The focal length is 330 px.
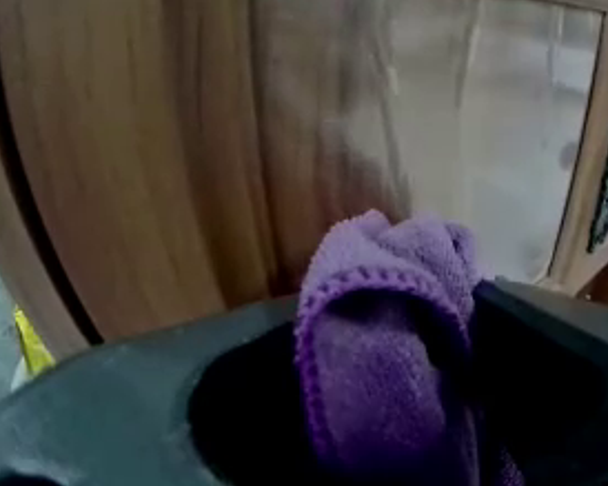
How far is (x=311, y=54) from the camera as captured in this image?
73mm

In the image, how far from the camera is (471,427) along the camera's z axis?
0.292 ft

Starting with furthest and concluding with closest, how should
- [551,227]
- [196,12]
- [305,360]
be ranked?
[551,227]
[305,360]
[196,12]

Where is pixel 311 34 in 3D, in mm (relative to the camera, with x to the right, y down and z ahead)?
(-1, -48, 70)

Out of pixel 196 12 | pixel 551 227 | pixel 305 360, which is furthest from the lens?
pixel 551 227

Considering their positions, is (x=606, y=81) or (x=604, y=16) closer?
(x=604, y=16)

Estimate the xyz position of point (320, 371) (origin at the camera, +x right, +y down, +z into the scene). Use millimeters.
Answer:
(3, 31, 85)

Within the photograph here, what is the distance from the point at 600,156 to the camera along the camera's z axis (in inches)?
5.59

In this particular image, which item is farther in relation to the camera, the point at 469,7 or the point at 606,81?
the point at 606,81

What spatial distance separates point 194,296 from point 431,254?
0.06 metres

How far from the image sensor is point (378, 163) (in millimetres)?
98

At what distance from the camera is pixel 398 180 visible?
10.5 centimetres

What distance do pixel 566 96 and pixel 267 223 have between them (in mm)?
144

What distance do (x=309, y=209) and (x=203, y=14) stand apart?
0.189 ft

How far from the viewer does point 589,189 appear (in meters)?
0.16

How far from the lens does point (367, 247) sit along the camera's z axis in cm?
8.2

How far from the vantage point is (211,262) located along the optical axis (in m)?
0.09

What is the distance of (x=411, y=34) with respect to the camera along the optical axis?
76 mm

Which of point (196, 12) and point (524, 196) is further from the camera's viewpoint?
point (524, 196)

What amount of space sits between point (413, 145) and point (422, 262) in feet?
0.13

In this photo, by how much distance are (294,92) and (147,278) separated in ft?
0.19

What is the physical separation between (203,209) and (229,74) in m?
0.03

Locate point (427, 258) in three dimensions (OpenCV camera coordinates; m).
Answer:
(0.031, 0.005, 0.085)
